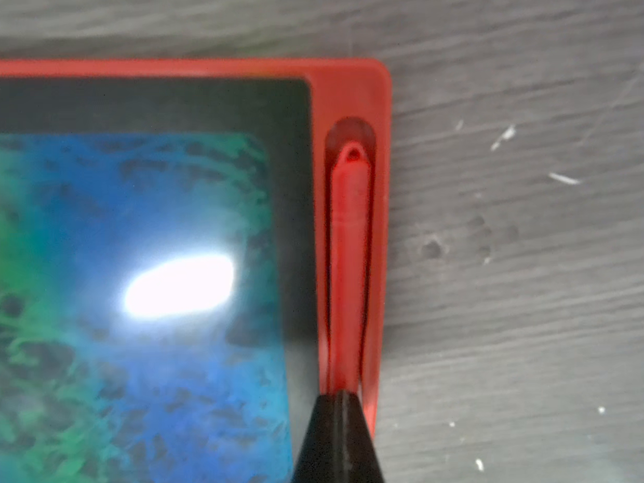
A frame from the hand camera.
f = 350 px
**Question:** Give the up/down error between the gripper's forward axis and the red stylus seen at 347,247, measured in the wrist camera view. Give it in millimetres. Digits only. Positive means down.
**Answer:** -48

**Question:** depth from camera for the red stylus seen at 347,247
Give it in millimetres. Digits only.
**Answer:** 74

